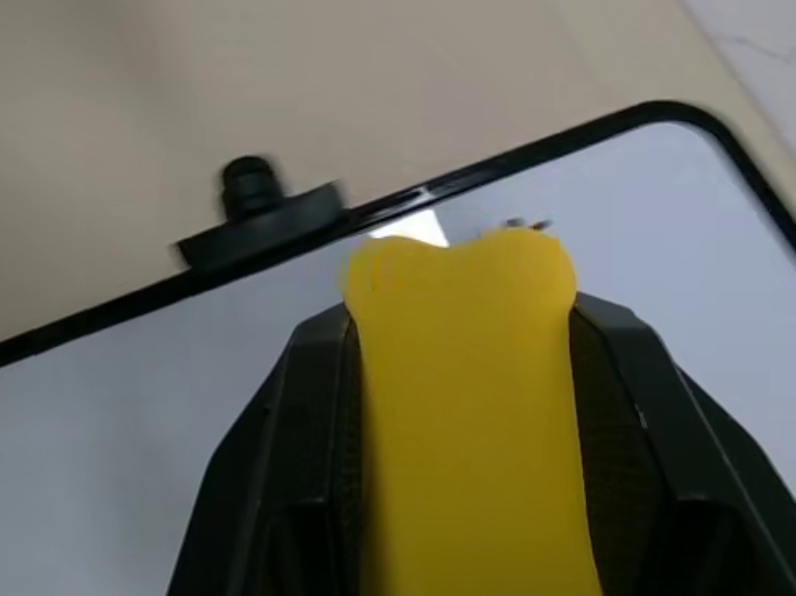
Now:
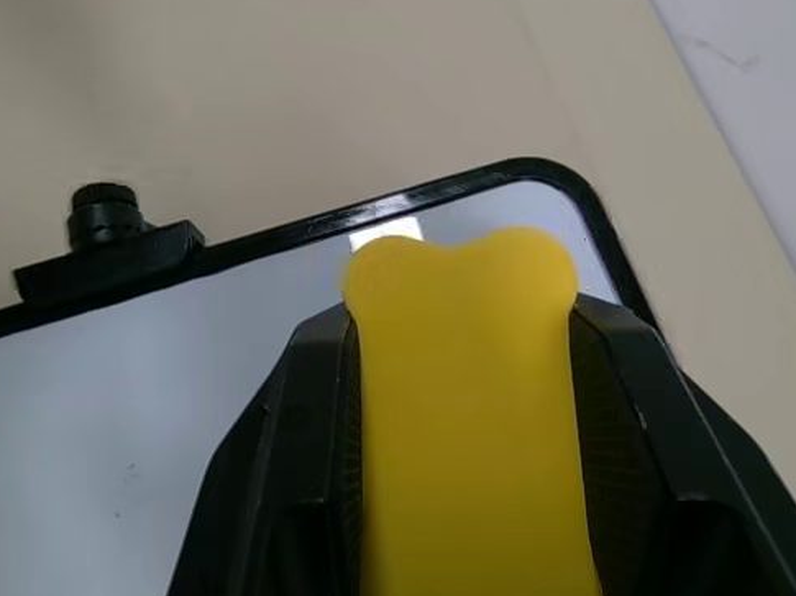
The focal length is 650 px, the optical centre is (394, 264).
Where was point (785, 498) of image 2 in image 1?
on the gripper
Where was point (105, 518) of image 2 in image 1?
hidden
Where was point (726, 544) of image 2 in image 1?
on the gripper
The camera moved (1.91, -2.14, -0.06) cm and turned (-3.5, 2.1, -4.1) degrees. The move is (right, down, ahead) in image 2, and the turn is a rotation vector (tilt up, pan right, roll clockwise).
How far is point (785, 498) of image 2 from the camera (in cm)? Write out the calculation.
Match in image 1: it moves with the camera, so can't triangulate
Estimated depth ~ 6.2 cm
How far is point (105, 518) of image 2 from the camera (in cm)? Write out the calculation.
Match in image 1: hidden, so can't triangulate
Estimated depth ~ 10.9 cm
